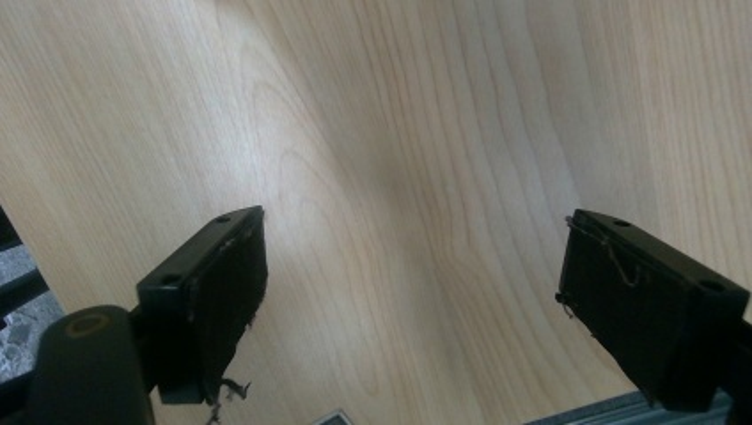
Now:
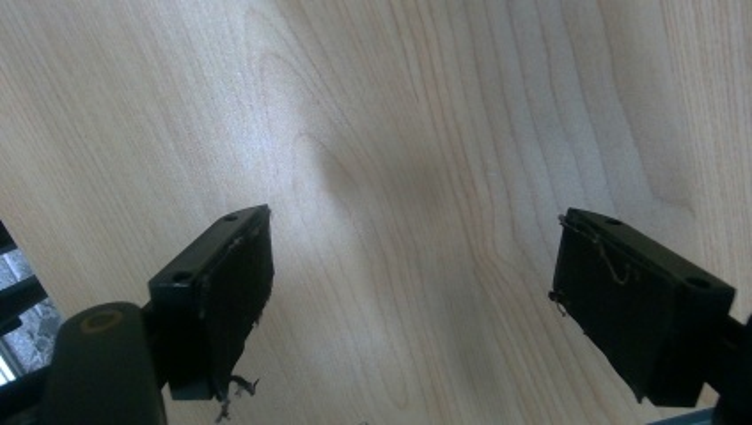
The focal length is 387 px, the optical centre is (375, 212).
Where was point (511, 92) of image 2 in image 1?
[466, 121]
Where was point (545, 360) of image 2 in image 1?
[497, 350]
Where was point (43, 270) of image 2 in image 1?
[48, 269]
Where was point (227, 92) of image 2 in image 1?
[224, 115]
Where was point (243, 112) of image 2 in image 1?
[237, 132]
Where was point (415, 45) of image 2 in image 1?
[386, 80]
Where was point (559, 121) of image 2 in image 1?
[506, 146]
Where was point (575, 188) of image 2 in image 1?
[520, 202]
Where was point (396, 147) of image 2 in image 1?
[369, 165]
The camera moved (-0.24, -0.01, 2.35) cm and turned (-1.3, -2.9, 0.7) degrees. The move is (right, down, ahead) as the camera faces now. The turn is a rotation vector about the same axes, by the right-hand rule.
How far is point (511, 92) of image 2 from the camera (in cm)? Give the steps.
Match in image 1: (466, 121)
Lens distortion: small
Without the rotation = (466, 121) rotated by (1.3, 2.9, -0.7) degrees = (486, 109)
Disparity in x = 486 - 511 = -25 px
Pixels from centre = 486 - 375 = 111 px
Depth = (focal length * move right - pixels from centre * move ahead) / disparity = (387 * (-0.24) - 111 * 2.35) / (-25) = (-92.88 - 260.85) / (-25) = -353.73 / (-25) = 14.1 cm
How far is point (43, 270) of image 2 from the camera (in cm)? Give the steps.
Match in image 1: (48, 269)
Lens distortion: small
Without the rotation = (48, 269) rotated by (1.3, 2.9, -0.7) degrees = (82, 262)
Disparity in x = 82 - 43 = 39 px
Pixels from centre = 82 - 375 = -293 px
Depth = (focal length * move right - pixels from centre * move ahead) / disparity = (387 * (-0.24) - (-293) * 2.35) / 39 = (-92.88 - (-688.55)) / 39 = 595.67 / 39 = 15.3 cm
